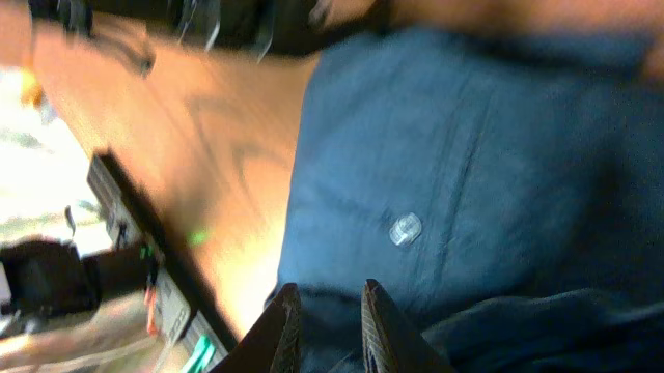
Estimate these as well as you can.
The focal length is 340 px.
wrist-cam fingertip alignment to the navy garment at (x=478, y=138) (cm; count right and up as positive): (8.8, 1.4)
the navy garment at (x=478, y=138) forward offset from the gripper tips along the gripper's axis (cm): 12.0
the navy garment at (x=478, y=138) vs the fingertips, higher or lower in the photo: higher
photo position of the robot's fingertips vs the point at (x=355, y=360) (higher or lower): higher
